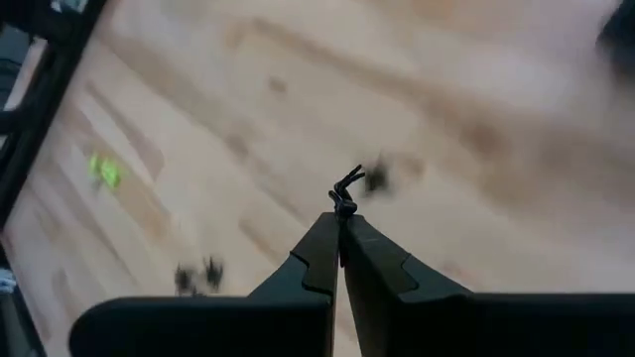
Input: Find which of point column 453, row 135 and point column 536, row 266 lies farther from the camera.
Output: Point column 453, row 135
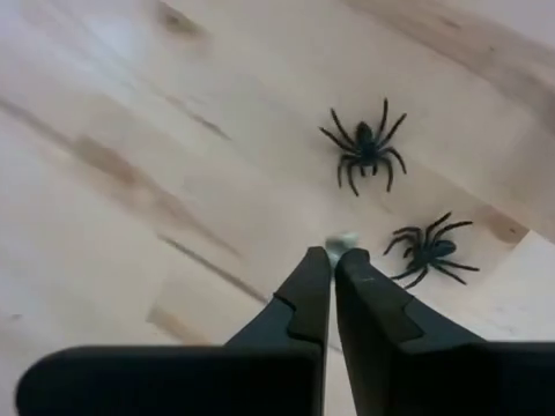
Input: Find which of point column 153, row 138 and point column 67, row 286 lies farther from the camera.
Output: Point column 67, row 286
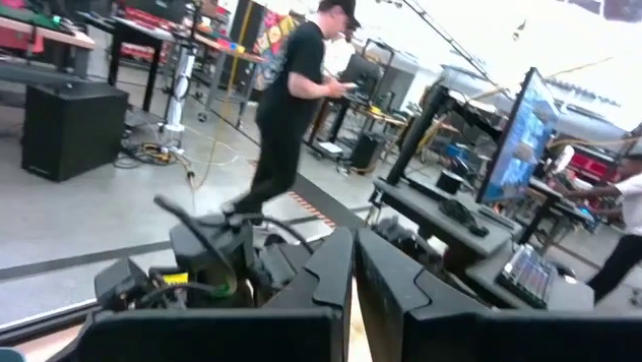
Input: Find which of point column 177, row 21 and point column 378, row 25 lies farther from the camera.
Output: Point column 378, row 25
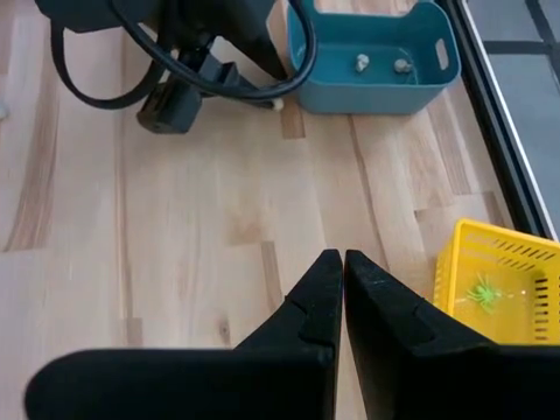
Input: Find which of point column 274, row 328 and point column 468, row 289 lies farther from the camera.
Output: Point column 468, row 289
